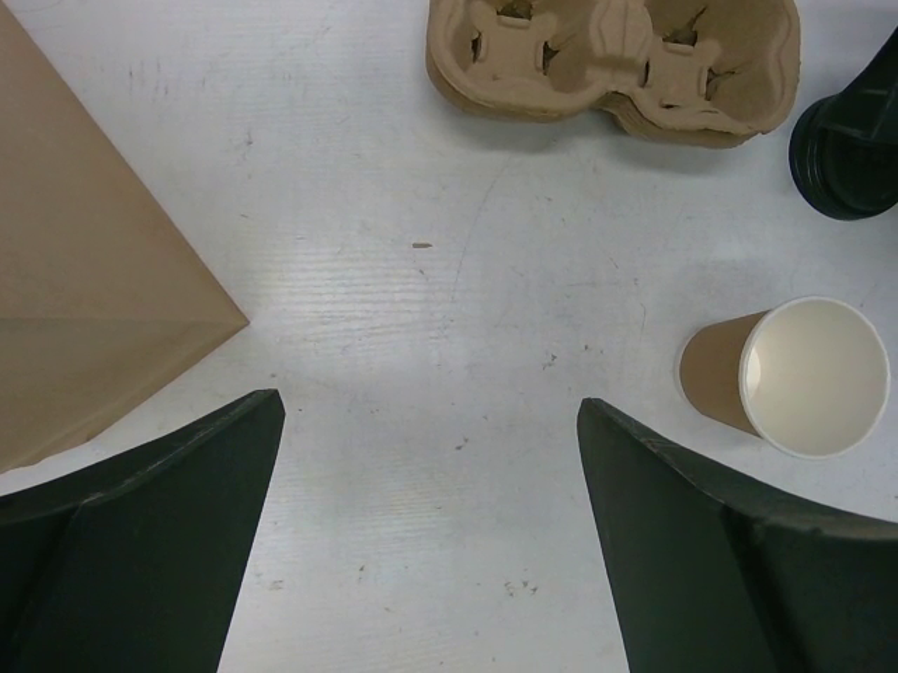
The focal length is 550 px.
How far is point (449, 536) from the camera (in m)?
0.357
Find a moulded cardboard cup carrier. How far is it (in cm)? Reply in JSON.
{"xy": [688, 70], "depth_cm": 35.3}
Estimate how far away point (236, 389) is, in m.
0.339
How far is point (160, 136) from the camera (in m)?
0.334
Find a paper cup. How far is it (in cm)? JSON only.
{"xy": [793, 375], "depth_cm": 37.6}
